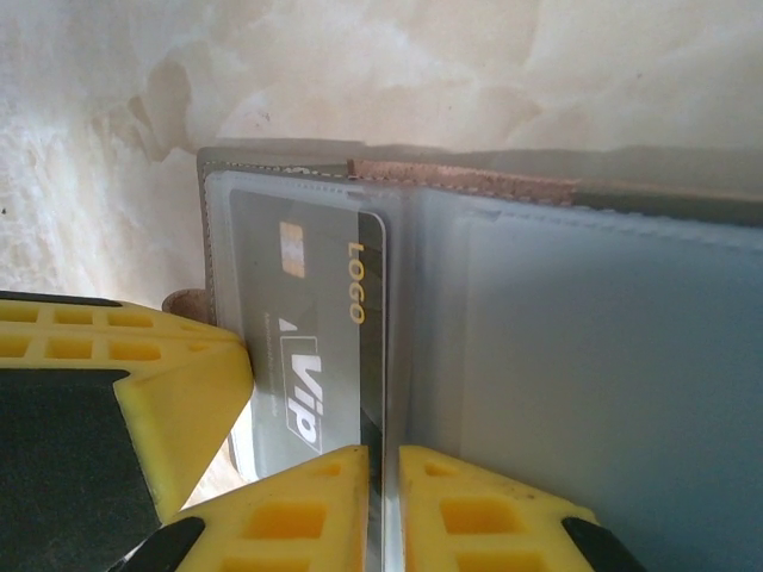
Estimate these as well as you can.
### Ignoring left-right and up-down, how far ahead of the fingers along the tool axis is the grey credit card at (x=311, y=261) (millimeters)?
About 19 millimeters.

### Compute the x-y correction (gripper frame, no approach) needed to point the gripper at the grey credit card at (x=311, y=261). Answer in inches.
Left 0.6 inches, then up 1.4 inches.

